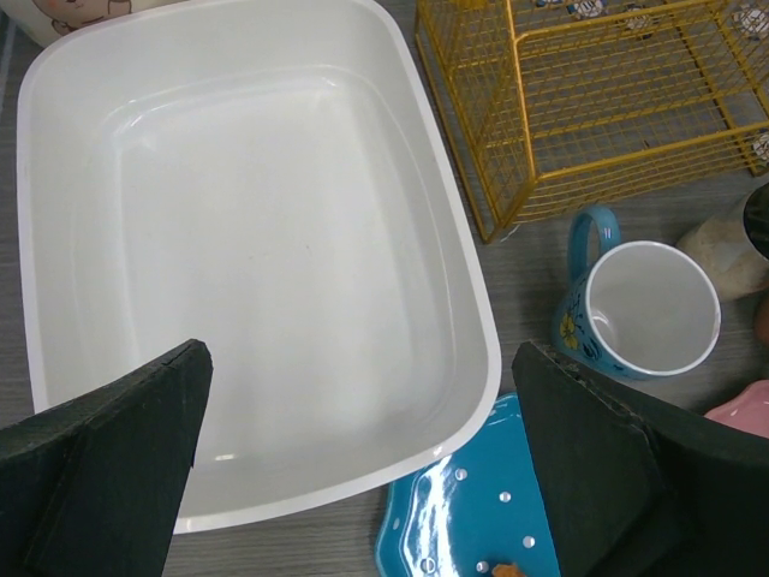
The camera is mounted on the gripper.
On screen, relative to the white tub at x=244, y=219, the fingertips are lower.
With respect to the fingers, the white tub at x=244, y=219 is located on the left.
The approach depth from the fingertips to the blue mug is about 13.8 cm.
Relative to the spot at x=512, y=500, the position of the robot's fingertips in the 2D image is higher.
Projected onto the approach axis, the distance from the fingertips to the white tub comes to 23.0 cm.
